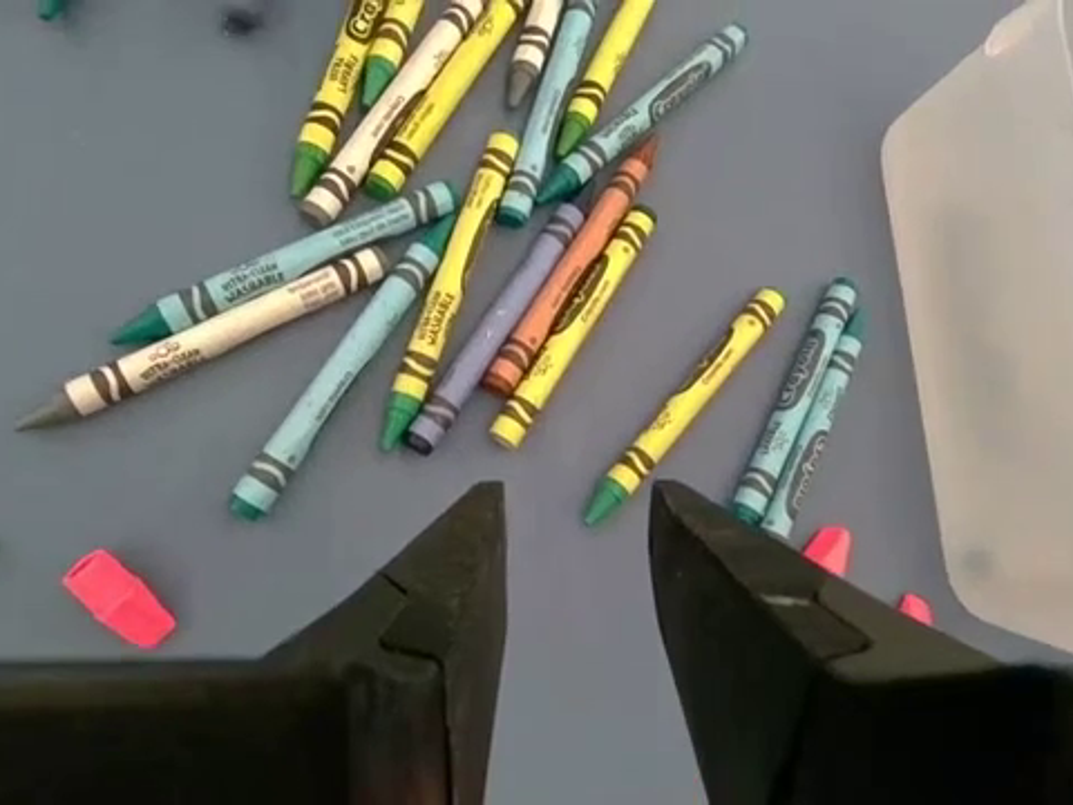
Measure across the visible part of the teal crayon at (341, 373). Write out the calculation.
Physical size ≈ 9.2 cm
Edges: (240, 515), (454, 217)
Apparent size = sqrt((454 - 240)^2 + (515 - 217)^2) = 367 px
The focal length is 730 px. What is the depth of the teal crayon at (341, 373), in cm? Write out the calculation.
Distance from the camera = focal length * physical size / apparent size = 730 * 9.2 / 367 = 18.3 cm
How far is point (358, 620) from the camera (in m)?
0.066
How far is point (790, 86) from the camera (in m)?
0.236
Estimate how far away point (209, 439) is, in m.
0.174
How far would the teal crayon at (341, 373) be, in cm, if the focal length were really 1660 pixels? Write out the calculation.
Distance from the camera = focal length * physical size / apparent size = 1660 * 9.2 / 367 = 41.6 cm
